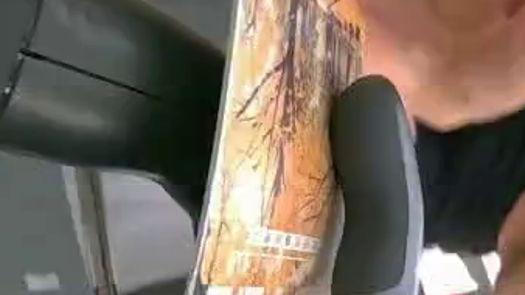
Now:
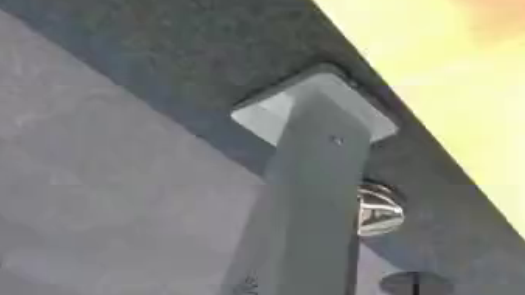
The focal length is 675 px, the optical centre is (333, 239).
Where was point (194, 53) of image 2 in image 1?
out of view
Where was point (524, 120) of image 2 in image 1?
out of view
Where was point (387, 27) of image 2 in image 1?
out of view
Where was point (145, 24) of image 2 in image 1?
out of view
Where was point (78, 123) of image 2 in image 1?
out of view
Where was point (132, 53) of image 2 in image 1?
out of view
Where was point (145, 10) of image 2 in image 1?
out of view
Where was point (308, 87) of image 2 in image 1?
out of view
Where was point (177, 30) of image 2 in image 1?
out of view
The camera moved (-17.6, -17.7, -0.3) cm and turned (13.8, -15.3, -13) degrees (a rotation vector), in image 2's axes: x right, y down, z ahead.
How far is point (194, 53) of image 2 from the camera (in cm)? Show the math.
Same point in image 1: out of view, so can't triangulate
Estimated depth ≈ 159.7 cm
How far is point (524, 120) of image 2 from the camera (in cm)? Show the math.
Same point in image 1: out of view, so can't triangulate
Estimated depth ≈ 37.0 cm
